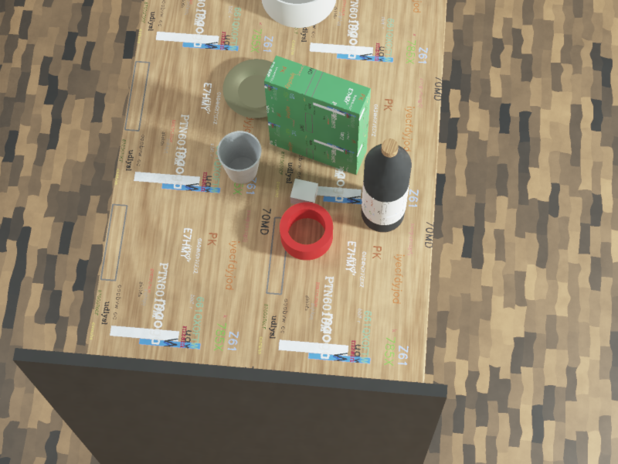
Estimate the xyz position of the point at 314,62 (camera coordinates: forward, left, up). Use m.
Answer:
(2.689, -0.011, 0.361)

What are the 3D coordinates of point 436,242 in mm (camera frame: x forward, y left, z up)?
(3388, -343, -28)

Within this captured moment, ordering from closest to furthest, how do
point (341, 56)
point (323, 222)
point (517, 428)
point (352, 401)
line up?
1. point (352, 401)
2. point (323, 222)
3. point (341, 56)
4. point (517, 428)

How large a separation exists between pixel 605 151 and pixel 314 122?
1.315 metres

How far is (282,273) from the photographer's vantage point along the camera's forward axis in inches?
98.99

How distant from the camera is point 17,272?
3.372m

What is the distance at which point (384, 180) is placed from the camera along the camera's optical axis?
232.1cm

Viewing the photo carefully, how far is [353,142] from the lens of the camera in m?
2.456

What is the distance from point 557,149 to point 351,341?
49.89 inches

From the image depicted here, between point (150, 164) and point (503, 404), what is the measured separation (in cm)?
118.1

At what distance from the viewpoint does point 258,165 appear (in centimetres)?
255.8

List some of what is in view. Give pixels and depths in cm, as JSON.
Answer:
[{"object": "bottle", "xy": [385, 185], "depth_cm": 232.8}]

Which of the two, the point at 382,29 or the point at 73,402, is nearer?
the point at 73,402

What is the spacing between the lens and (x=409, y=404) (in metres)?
1.999

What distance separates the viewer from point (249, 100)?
2.653 metres

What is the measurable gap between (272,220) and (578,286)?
44.16 inches

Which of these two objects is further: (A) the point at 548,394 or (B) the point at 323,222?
(A) the point at 548,394

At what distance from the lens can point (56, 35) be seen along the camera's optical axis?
3.639 m
